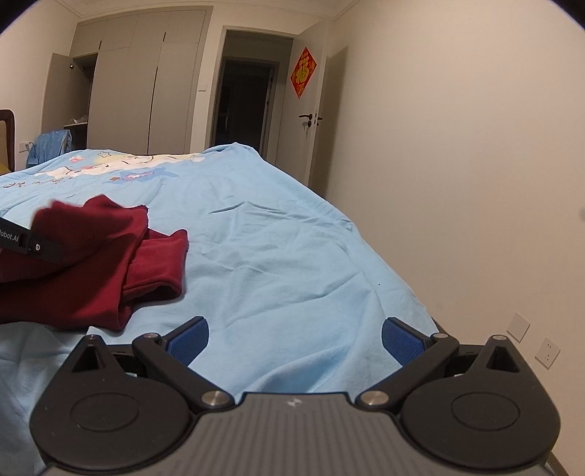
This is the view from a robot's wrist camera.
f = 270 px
please estimate depth for the spot at (112, 129)
Measure in centimeters. Leave out the unit.
228
please estimate depth for the spot at (95, 189)
Measure in centimeters. Leave out the unit.
64
please estimate depth for the spot at (374, 129)
Measure in centimeters. Leave out the unit.
192
please estimate depth for the spot at (125, 311)
Measure in centimeters. Leave out the unit.
23
please estimate depth for the spot at (369, 139)
Measure in centimeters. Leave out the unit.
199
please estimate depth for the spot at (498, 289)
Measure in centimeters. Leave out the unit.
99
